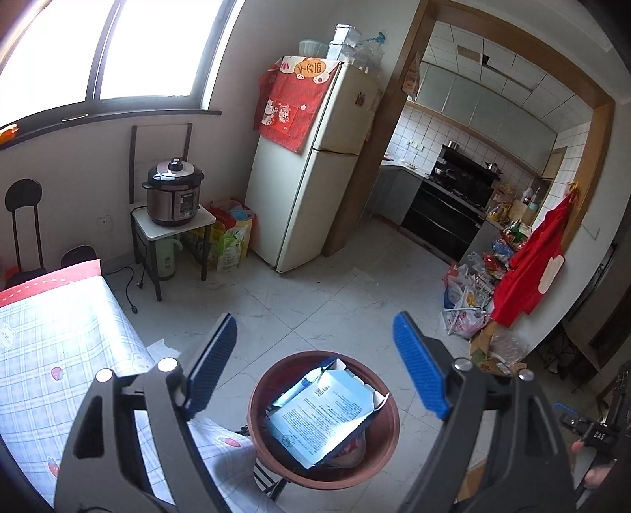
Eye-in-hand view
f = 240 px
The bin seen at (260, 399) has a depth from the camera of 32.0cm.
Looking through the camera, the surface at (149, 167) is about 102.8cm away.
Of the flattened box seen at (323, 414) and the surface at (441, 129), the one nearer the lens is the flattened box seen at (323, 414).
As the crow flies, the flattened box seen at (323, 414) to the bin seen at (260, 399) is 10.0cm.
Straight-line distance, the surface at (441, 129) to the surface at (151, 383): 364.3cm.
